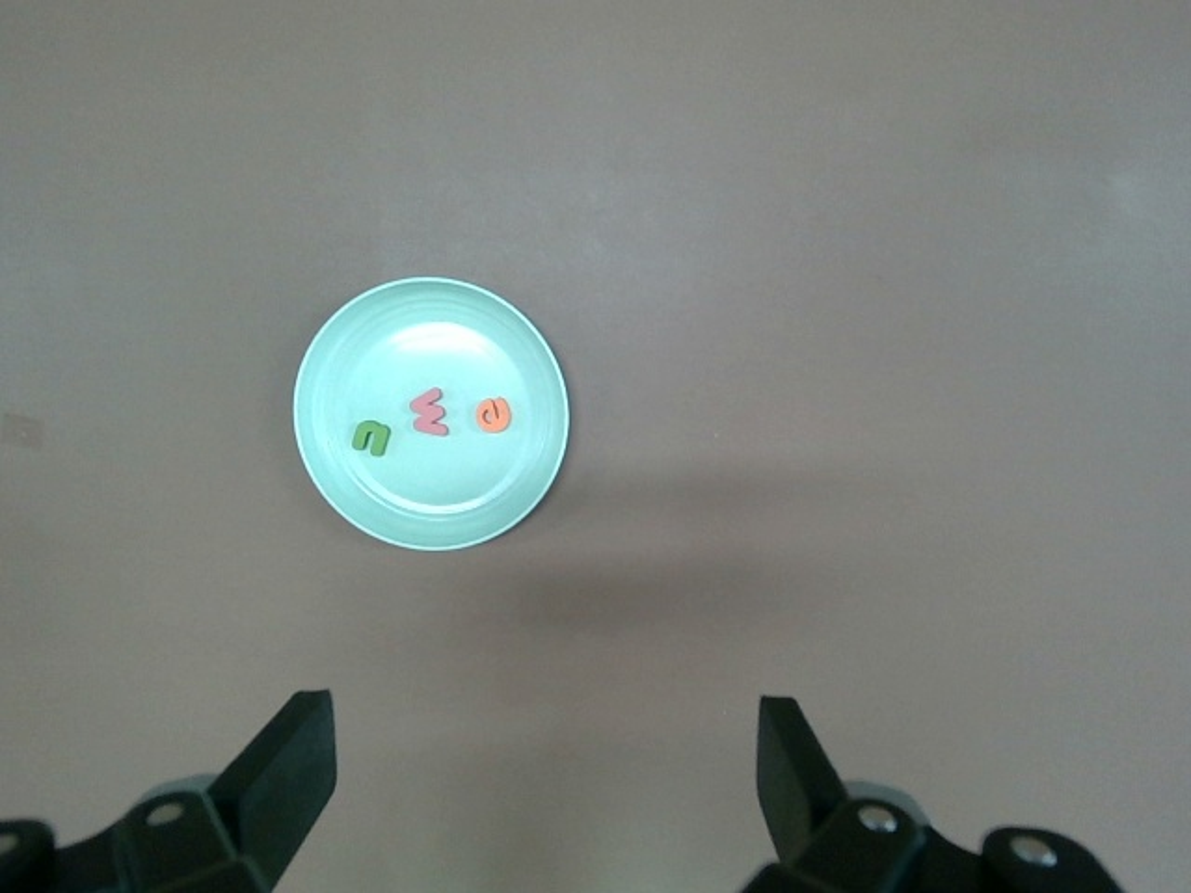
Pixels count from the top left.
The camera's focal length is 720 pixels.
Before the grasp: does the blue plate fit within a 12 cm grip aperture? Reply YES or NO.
NO.
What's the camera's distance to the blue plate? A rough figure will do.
54 cm.
